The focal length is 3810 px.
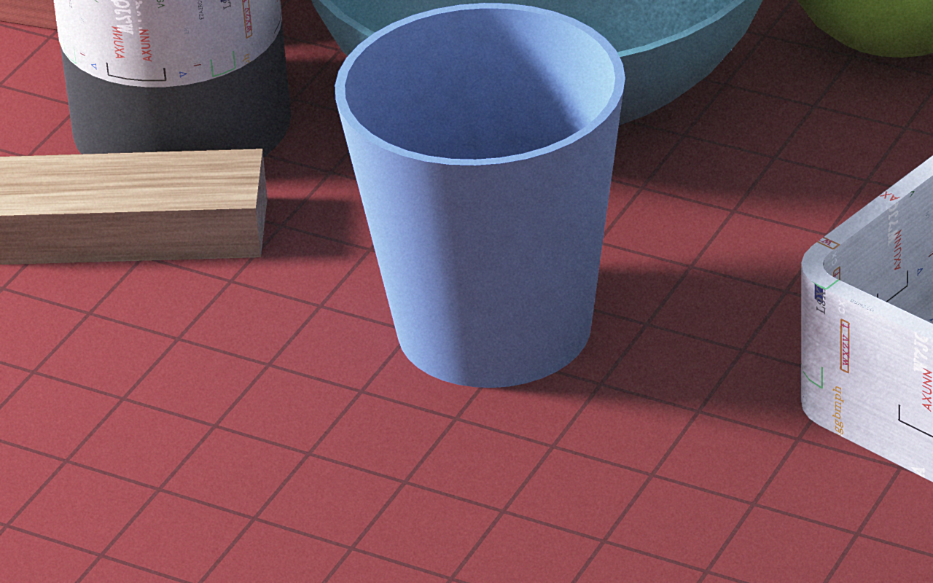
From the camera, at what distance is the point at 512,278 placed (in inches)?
45.75

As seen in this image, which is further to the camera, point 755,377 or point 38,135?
point 38,135

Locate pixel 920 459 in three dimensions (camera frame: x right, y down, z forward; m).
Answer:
(0.136, 0.051, 1.146)

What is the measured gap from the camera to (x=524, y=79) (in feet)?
3.953

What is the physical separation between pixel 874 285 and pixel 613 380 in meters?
0.087

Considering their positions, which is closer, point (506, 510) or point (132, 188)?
point (506, 510)

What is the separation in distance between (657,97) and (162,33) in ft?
0.540

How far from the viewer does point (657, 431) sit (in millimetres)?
1173

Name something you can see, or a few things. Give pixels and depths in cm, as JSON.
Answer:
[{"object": "cup", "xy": [489, 224], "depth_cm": 114.5}]

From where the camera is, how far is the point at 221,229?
1250 millimetres

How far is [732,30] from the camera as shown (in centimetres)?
126.4

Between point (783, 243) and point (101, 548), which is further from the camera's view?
point (783, 243)

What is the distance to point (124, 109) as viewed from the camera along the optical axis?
1277 mm

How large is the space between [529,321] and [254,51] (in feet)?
0.531

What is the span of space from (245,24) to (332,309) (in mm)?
106

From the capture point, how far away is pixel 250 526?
3.764 feet

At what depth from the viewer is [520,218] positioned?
3.757 ft

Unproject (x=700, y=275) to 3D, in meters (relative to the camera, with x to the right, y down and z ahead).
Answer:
(0.076, -0.005, 1.236)
